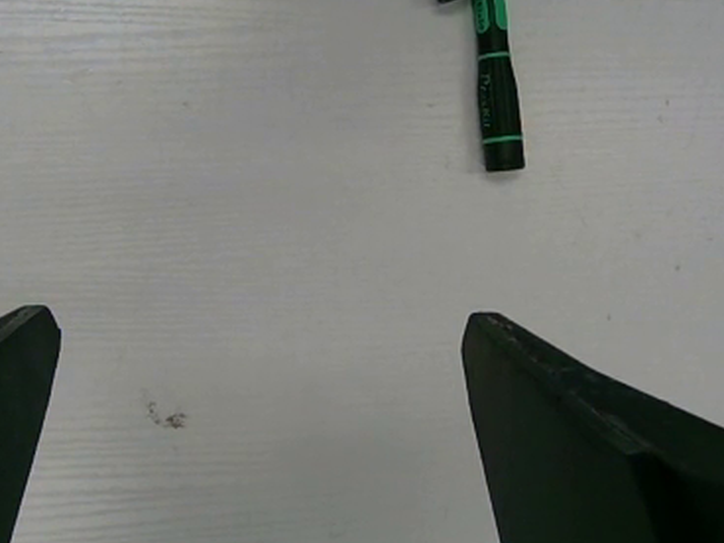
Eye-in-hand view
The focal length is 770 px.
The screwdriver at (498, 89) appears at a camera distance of 0.314 m.
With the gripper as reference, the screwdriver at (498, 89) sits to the right.
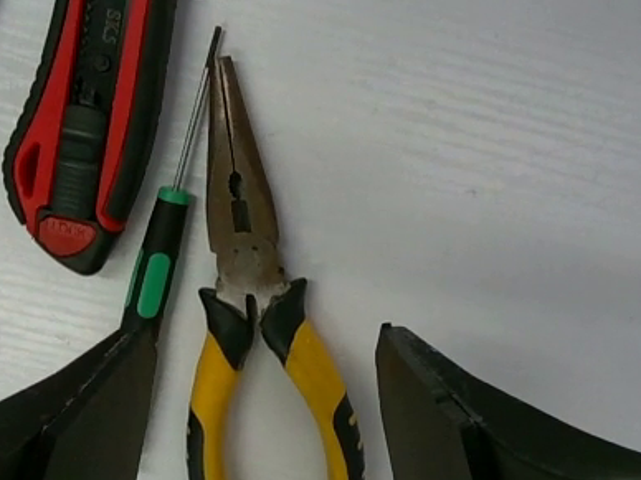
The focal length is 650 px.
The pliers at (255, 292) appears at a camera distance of 0.197 m.
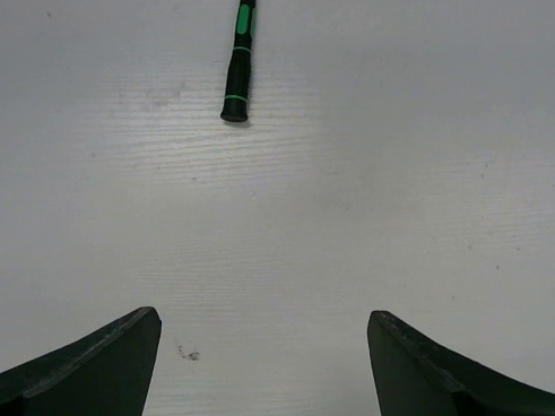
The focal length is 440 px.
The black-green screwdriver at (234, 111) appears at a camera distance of 0.304 m.
